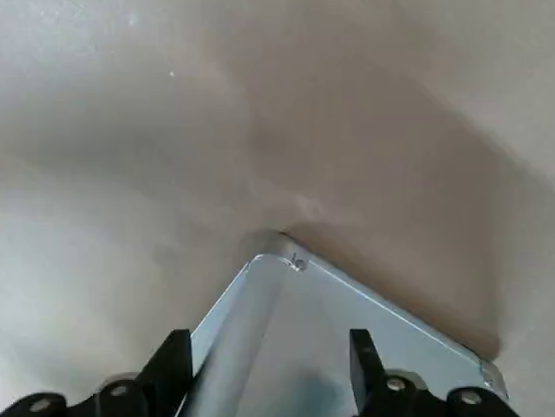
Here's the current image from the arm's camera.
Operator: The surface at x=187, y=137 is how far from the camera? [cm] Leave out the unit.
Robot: 19
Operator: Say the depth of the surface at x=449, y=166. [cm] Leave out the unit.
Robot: 17
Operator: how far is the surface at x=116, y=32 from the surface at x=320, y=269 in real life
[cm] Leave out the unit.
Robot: 14
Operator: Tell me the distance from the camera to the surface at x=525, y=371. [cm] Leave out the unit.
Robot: 22
